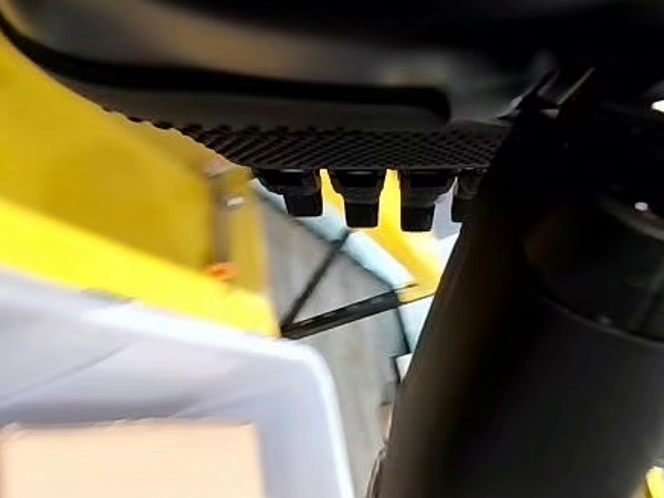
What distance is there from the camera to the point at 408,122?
2.49 inches

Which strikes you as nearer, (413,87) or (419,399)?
(413,87)

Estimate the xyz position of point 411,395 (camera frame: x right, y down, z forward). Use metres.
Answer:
(0.014, 0.026, 0.078)

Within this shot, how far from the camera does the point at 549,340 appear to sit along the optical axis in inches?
2.21

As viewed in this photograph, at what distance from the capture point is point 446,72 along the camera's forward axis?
0.052m

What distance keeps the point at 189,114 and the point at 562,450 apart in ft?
0.235

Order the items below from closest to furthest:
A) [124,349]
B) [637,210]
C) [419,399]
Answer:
[637,210] → [419,399] → [124,349]

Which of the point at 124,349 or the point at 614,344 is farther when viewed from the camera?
the point at 124,349

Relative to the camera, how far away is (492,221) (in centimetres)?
6.2

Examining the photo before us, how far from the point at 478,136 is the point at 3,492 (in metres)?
0.337

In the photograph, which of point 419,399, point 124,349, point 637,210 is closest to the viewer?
point 637,210

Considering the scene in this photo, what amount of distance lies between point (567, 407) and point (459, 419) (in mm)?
17

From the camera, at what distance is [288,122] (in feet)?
0.224

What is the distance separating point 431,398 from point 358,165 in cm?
5.2

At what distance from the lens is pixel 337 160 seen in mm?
98

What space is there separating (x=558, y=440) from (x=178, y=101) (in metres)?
0.070

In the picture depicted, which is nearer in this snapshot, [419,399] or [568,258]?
[568,258]

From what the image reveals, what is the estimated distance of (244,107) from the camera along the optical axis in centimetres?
6.4

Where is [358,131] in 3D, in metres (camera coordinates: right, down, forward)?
(0.004, -0.019, 0.075)

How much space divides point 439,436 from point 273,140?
0.203ft

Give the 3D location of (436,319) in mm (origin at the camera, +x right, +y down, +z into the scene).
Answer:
(17, 12, 73)

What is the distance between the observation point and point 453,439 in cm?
7.0

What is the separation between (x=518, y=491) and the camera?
2.67 inches
